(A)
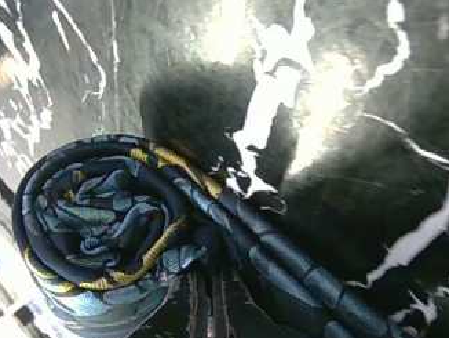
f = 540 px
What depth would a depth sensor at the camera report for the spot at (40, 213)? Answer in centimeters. 13.1 centimeters.
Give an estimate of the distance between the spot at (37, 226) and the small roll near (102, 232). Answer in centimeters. 1.5 centimeters.
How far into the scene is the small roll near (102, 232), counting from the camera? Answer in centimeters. 13.0 centimeters.
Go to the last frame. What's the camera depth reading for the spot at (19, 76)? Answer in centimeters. 19.1 centimeters.
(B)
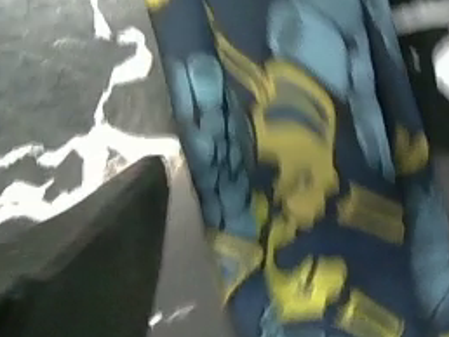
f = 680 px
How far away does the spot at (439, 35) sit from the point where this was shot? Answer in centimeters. 14.1 centimeters.
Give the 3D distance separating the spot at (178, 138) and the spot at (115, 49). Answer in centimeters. 2.5 centimeters.
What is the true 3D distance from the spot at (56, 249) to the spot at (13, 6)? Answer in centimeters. 7.3 centimeters.
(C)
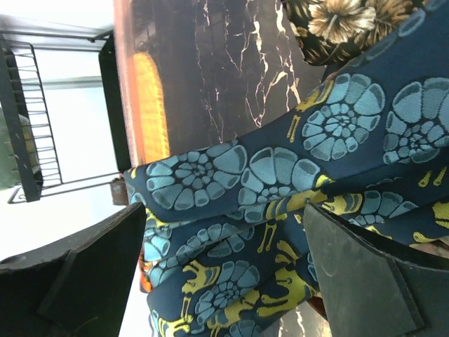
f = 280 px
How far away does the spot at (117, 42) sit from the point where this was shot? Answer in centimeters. 14.4 centimeters.
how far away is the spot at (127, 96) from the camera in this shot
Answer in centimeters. 15.4 centimeters.
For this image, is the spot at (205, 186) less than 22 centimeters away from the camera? Yep.
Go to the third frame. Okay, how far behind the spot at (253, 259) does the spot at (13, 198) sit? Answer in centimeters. 28.6 centimeters.
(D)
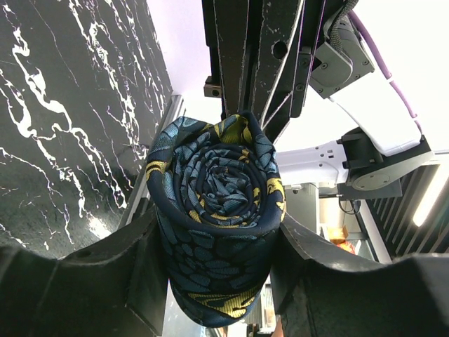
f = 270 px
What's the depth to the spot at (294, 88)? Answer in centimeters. 19.2 centimeters.
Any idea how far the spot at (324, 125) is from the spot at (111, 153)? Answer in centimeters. 55.6 centimeters.
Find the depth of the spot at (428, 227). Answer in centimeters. 291.2 centimeters.
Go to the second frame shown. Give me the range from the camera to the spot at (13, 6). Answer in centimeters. 15.2 centimeters.
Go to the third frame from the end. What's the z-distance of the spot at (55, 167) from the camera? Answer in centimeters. 17.1 centimeters.
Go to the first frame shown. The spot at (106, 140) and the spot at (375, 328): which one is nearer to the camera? The spot at (375, 328).
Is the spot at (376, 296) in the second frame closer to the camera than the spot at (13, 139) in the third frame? Yep.
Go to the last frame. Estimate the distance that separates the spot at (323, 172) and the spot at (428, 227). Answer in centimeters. 324.8 centimeters.
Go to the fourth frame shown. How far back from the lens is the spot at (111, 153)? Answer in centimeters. 37.1 centimeters.
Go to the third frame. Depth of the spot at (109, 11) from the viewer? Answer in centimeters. 39.9 centimeters.
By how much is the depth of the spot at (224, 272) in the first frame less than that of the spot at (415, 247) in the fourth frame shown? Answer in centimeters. 303.0 centimeters.
